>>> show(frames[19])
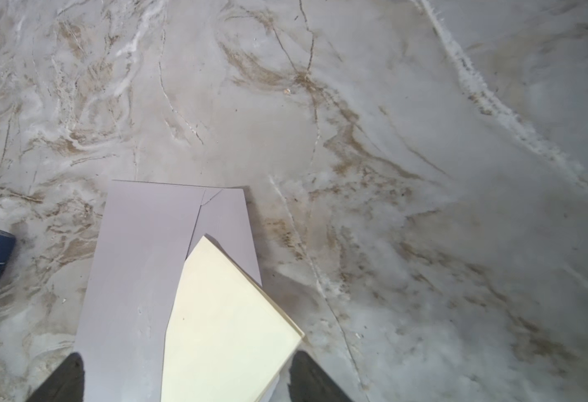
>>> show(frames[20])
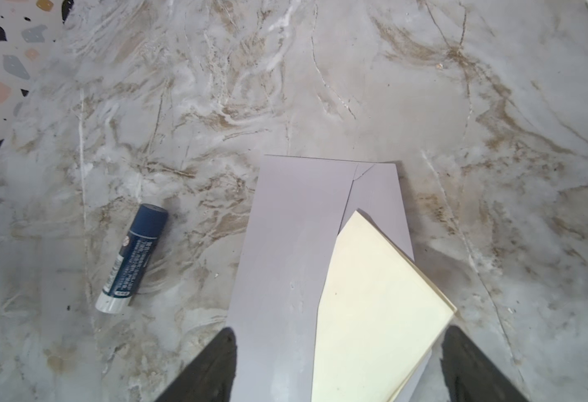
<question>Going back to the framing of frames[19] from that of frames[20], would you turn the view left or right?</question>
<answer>right</answer>
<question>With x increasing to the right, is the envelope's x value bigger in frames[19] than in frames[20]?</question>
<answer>no</answer>
